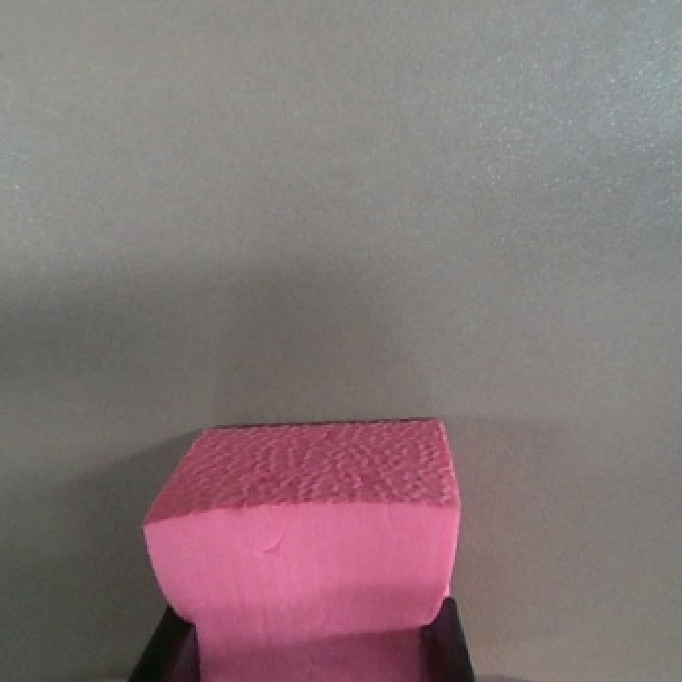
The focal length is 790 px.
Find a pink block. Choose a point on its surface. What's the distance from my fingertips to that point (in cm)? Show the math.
Where the fingertips would meet: at (312, 638), depth ≈ 16.4 cm
Pink block: at (299, 540), depth ≈ 13.7 cm
Forward = object depth − fingertip depth = 13.7 − 16.4 = -2.7 cm
Right of the fingertips ≈ -0.1 cm
Down from the fingertips ≈ -2.7 cm
Distance = √(forward² + right² + down²) = √((-2.7)² + (-0.1)² + (-2.7)²) = 3.8 cm
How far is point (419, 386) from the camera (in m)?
0.20
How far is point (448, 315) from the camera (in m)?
0.19
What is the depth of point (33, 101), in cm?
18.6
